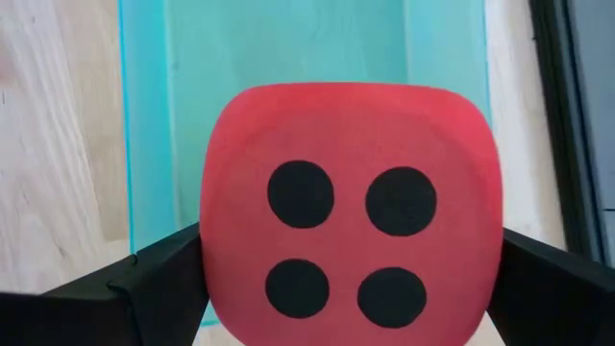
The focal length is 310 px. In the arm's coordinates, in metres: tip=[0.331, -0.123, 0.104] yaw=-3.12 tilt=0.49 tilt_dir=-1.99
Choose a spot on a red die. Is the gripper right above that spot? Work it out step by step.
Red die: at (351, 197)
Where the gripper would land: (339, 228)
Gap right in the picture ≈ -0.010 m, ignoring height (the point only appears right of the landing spot because of the viewpoint)
Gap up in the picture ≈ 0.010 m
Picture right, in the arm's axes = (cos(yaw), sin(yaw)) = (cos(-3.12), sin(-3.12)) = (-1.000, -0.022)
Picture up, in the arm's axes = (-sin(yaw), cos(yaw)) = (0.022, -1.000)
Move = gap right · picture right + gap up · picture up = -0.010 · (-1.000, -0.022) + 0.010 · (0.022, -1.000) = (0.010, -0.010) m
New position = tip + move = (0.331, -0.123) + (0.010, -0.010) = (0.341, -0.133) m
Distance to move = √(0.010² + (-0.010)²) = 0.014 m
Lined up (within 0.02 m)? 0.014 < 0.02, so yes
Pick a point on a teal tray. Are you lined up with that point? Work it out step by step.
Teal tray: at (208, 48)
Where the gripper would land: (339, 228)
Gap right in the picture ≈ -0.057 m
Gap up in the picture ≈ 0.107 m
Picture right, in the arm's axes = (cos(yaw), sin(yaw)) = (cos(-3.12), sin(-3.12)) = (-1.000, -0.022)
Picture up, in the arm's axes = (-sin(yaw), cos(yaw)) = (0.022, -1.000)
Move = gap right · picture right + gap up · picture up = -0.057 · (-1.000, -0.022) + 0.107 · (0.022, -1.000) = (0.059, -0.106) m
New position = tip + move = (0.331, -0.123) + (0.059, -0.106) = (0.390, -0.229) m
Distance to move = √(0.059² + (-0.106)²) = 0.121 m
Lined up (within 0.02 m)? 0.121 ≥ 0.02, so no
